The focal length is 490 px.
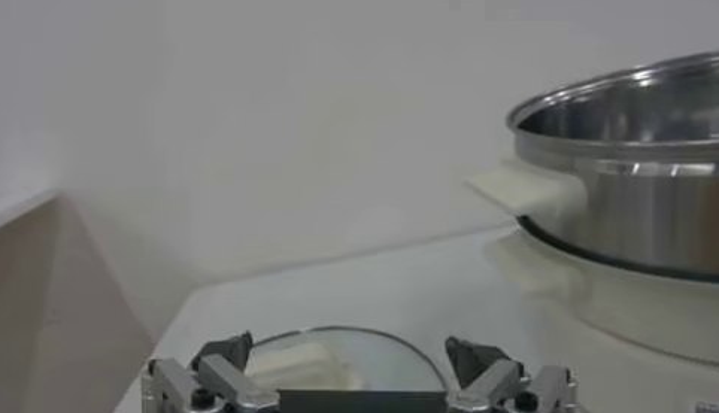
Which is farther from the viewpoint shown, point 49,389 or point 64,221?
point 49,389

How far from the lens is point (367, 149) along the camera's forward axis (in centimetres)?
70.1

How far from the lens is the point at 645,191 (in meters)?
0.261

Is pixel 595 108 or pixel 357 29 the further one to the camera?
pixel 357 29

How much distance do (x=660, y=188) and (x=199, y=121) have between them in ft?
1.946

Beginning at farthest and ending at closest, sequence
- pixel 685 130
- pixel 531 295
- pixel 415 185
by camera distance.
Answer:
1. pixel 415 185
2. pixel 685 130
3. pixel 531 295

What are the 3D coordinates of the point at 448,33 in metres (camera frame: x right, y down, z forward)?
(0.114, -0.224, 0.659)

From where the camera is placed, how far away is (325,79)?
67.8 cm

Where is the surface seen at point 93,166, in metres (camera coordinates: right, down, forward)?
(-0.401, -0.061, 0.718)

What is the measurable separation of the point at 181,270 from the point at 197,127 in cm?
22.8

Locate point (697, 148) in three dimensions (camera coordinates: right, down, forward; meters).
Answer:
(0.157, -0.027, 0.240)

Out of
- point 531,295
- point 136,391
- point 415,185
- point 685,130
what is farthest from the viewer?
point 415,185

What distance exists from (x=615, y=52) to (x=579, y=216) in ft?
1.503

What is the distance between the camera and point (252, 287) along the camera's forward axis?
2.323 ft

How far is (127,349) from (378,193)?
0.503 meters

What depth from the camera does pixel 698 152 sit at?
0.240 m

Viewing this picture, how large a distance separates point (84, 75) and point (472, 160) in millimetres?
563

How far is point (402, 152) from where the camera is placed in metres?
0.701

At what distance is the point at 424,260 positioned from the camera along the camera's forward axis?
681 mm

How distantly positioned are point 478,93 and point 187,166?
16.69 inches

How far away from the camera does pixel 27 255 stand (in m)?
0.760

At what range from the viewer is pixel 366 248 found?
739mm

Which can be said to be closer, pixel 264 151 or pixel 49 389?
pixel 264 151
